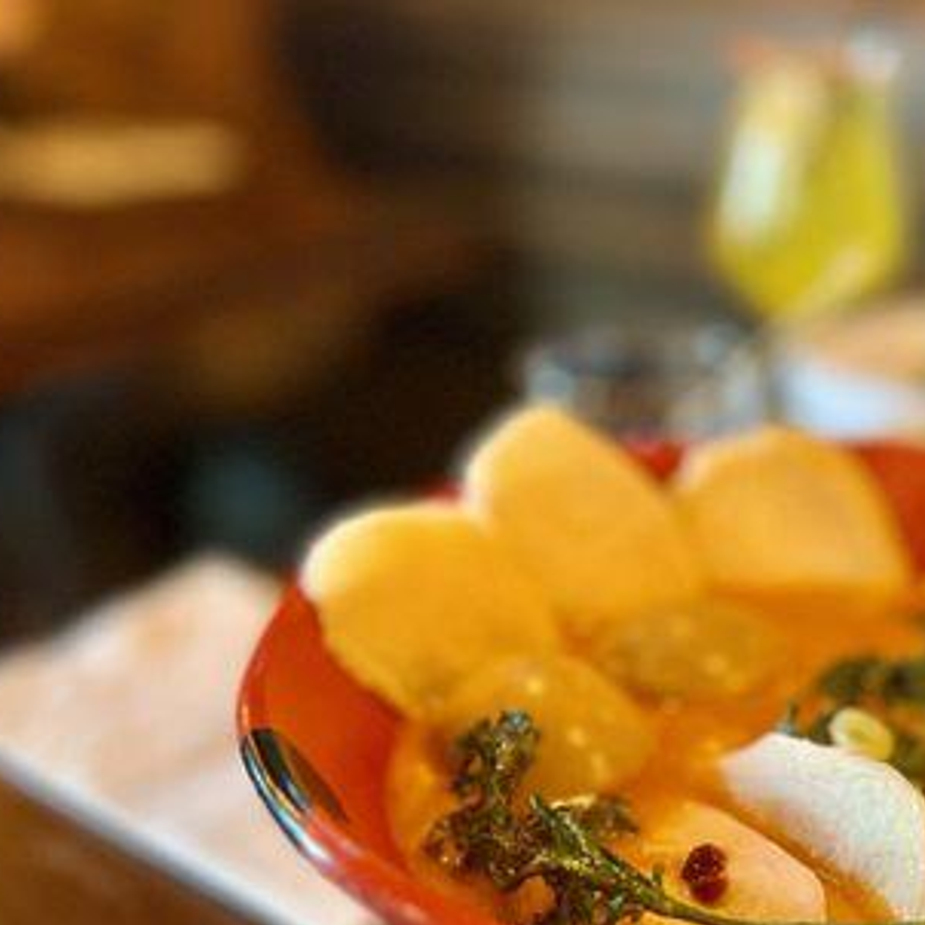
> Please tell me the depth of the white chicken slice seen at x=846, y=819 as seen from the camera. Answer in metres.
The depth is 0.421 m.
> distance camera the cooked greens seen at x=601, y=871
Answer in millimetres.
The camera is 406 mm from the cooked greens seen at x=601, y=871.
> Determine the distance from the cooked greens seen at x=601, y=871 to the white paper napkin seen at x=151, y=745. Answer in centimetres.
Somewhere around 20.5 cm.
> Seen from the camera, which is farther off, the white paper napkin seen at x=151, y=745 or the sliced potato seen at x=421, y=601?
The white paper napkin is further away.
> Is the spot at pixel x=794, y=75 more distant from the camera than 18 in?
yep
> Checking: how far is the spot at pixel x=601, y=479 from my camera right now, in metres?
0.497 m or so.
